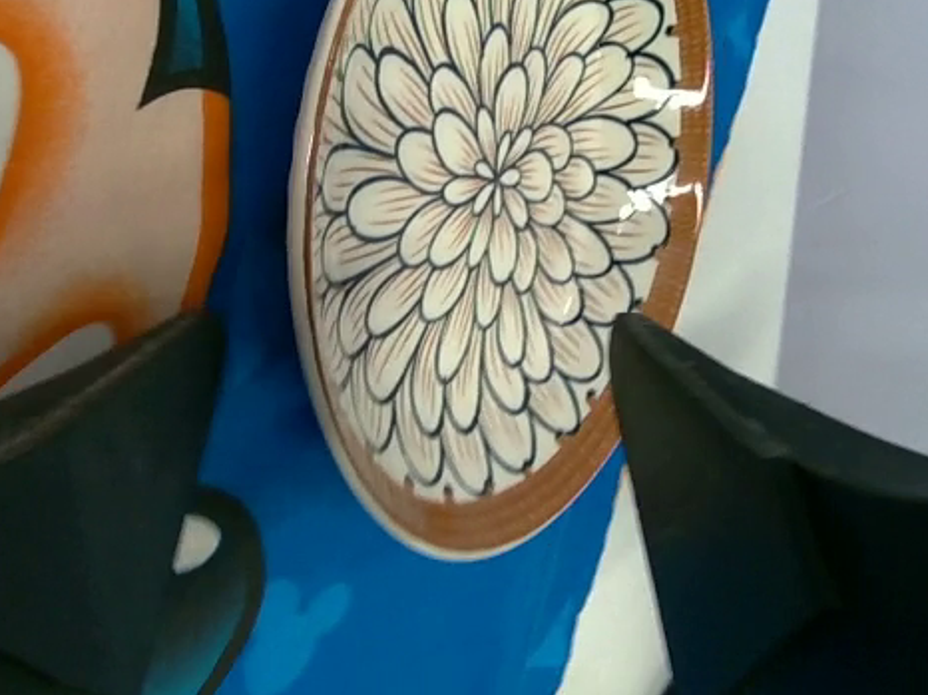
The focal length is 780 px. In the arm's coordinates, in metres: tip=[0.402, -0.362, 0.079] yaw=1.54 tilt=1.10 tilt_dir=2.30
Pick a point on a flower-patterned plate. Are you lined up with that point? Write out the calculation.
Flower-patterned plate: pixel (502, 156)
Spot straight below the gripper: (267, 289)
Gap right in the image ≈ 0.086 m
Gap up in the image ≈ 0.022 m
Image right, in the arm's axes = (cos(yaw), sin(yaw)) = (cos(1.54), sin(1.54)) = (0.031, 1.000)
Image up, in the arm's axes = (-sin(yaw), cos(yaw)) = (-1.000, 0.031)
Move = gap right × image right + gap up × image up = 0.086 × (0.031, 1.000) + 0.022 × (-1.000, 0.031) = (-0.019, 0.087) m
Target = tip + move = (0.402, -0.362) + (-0.019, 0.087) = (0.383, -0.275) m
Length of the move = √((-0.019)² + 0.087²) = 0.089 m
Lined up (within 0.02 m)? 0.089 ≥ 0.02, so no
